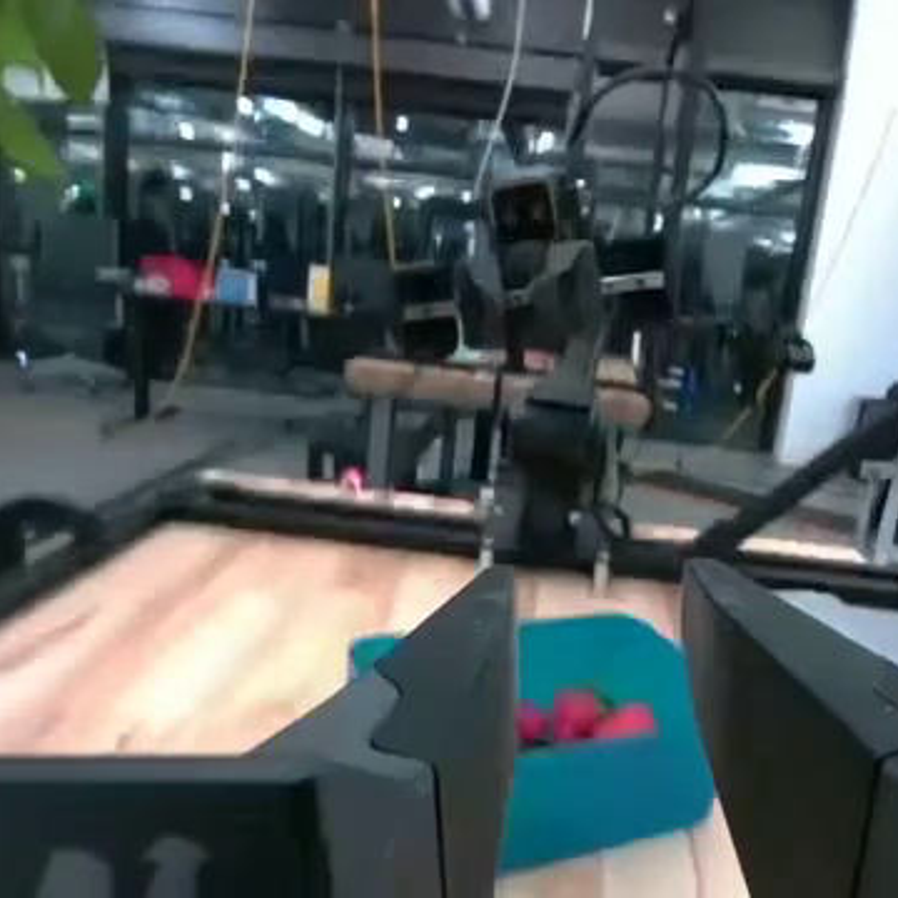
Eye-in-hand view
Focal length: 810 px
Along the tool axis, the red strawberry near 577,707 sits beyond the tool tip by 11.7 inches.
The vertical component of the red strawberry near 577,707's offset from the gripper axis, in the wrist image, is 9.5 inches down.
